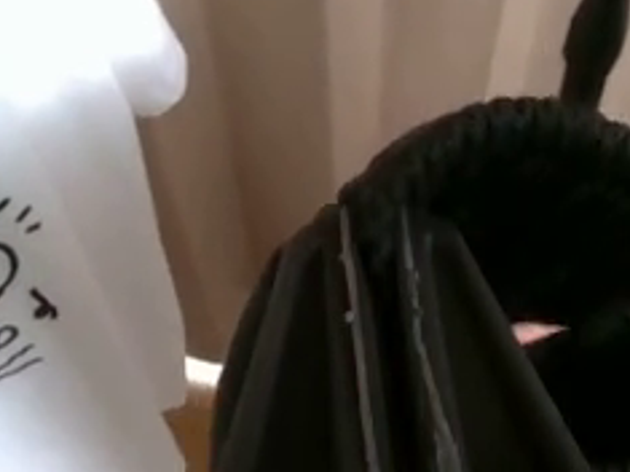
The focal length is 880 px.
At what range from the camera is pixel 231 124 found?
1.04 meters

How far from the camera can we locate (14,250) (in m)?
0.54

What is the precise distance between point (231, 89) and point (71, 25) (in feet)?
1.52

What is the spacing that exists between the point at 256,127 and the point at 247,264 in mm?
244

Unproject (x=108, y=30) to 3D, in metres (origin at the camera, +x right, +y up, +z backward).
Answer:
(-0.137, 0.135, -0.582)

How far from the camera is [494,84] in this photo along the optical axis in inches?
46.02

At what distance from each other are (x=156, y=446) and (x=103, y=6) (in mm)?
414

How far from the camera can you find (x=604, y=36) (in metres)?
0.52

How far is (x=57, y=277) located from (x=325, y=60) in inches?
20.94

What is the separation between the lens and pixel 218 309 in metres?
1.27

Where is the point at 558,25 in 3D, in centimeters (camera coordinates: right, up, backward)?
(31.6, 27.1, -114.0)

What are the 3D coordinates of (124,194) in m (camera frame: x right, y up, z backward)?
(-0.143, 0.030, -0.655)

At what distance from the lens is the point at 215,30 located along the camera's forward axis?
939mm

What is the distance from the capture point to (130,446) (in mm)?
773

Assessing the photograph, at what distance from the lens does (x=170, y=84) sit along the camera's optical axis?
646 mm

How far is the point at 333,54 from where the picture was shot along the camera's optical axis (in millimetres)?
1025

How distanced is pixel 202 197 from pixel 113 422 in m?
0.42
